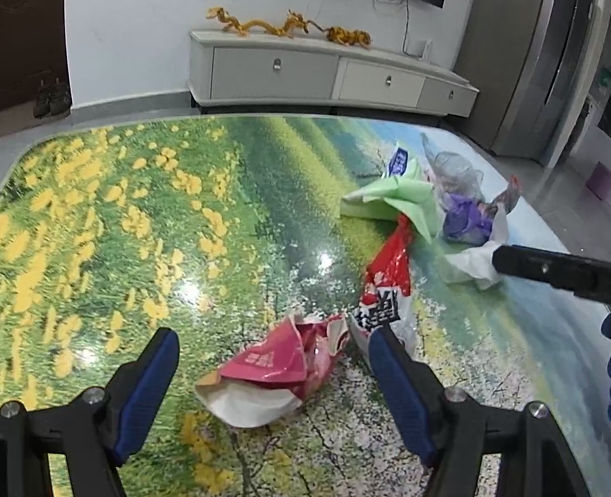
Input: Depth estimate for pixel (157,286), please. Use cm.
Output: 15.8 centimeters
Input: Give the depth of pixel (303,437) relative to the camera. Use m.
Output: 0.120 meters
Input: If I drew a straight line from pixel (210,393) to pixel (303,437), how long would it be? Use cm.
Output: 4.7 centimeters
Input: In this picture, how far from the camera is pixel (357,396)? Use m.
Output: 0.139 meters
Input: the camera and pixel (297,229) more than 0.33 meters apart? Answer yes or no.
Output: no
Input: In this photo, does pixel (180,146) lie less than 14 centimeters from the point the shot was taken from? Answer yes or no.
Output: no
